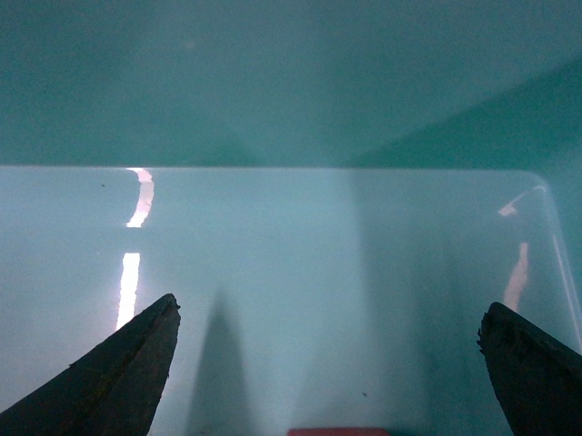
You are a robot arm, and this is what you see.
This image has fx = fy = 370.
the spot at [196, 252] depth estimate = 12.9 cm
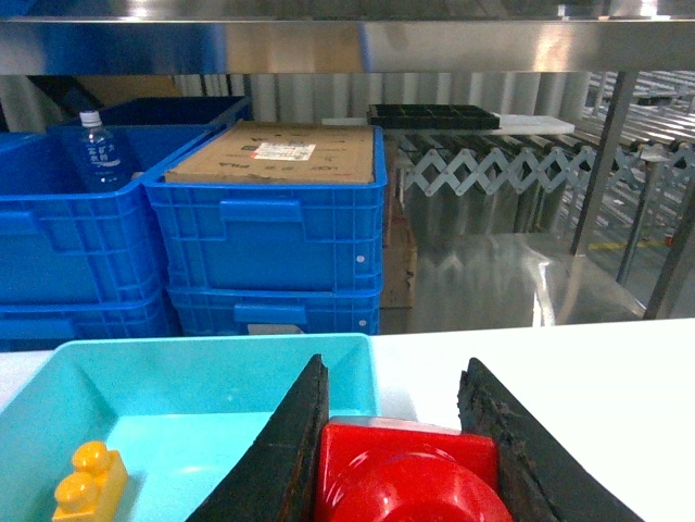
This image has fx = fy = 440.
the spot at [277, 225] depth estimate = 57.8 cm
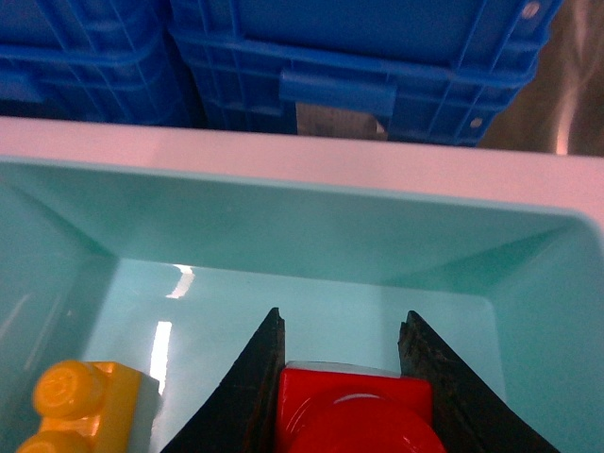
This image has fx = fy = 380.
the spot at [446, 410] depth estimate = 7.1 cm
